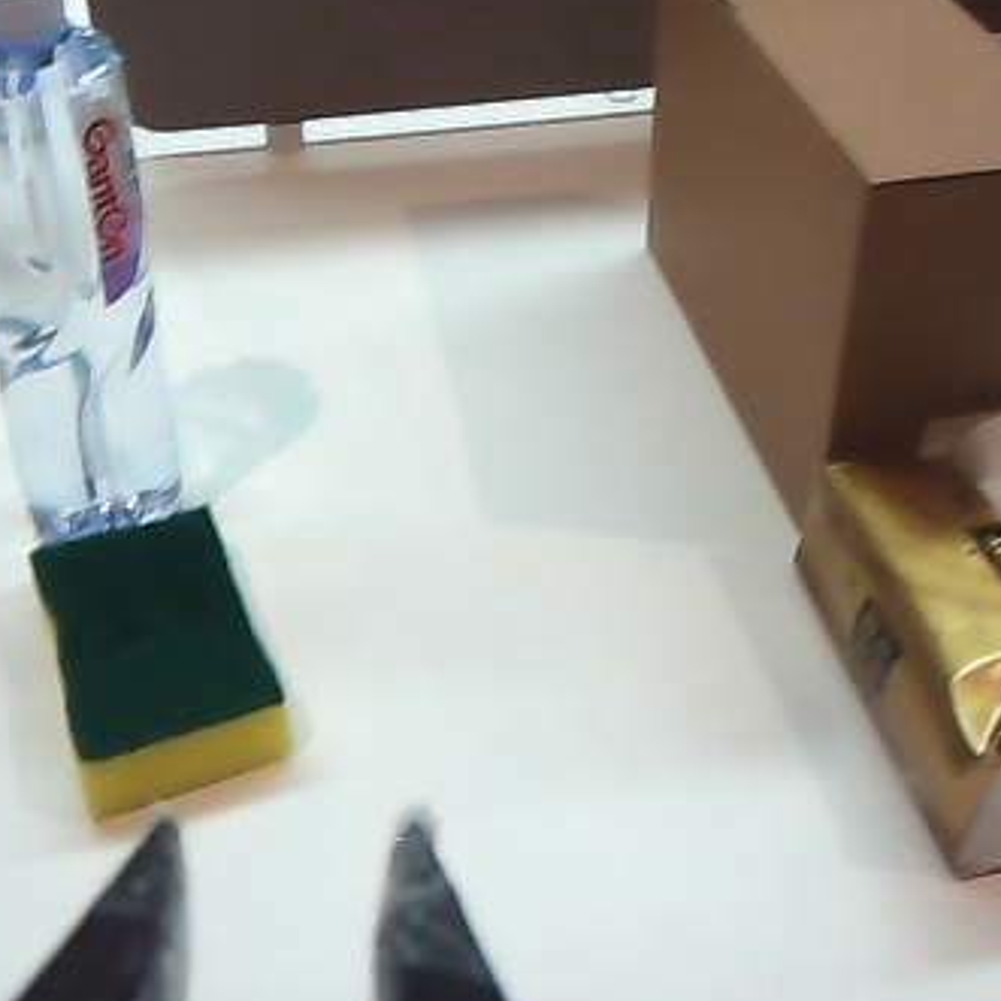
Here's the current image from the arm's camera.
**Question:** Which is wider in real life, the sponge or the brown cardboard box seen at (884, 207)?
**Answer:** The brown cardboard box.

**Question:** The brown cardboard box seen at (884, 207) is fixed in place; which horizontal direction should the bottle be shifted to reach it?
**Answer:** Right.

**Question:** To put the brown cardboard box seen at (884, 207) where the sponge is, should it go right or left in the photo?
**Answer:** Left.

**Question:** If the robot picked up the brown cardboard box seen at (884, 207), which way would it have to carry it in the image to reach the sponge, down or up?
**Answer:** Down.

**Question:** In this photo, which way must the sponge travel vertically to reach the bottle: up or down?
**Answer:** Up.

